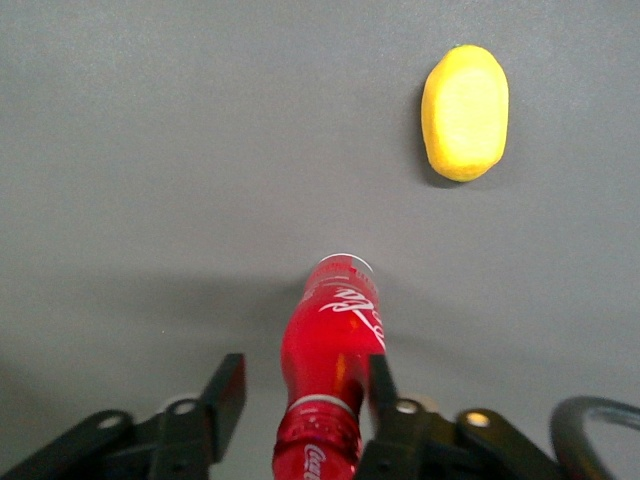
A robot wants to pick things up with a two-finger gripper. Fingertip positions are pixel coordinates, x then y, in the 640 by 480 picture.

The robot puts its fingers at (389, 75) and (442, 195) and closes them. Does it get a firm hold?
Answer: No

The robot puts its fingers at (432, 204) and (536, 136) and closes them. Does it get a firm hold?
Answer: No

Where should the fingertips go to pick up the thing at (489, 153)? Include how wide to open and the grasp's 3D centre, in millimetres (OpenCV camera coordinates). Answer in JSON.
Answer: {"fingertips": [[403, 120], [510, 117]], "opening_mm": 71, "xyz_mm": [88, -82, 258]}

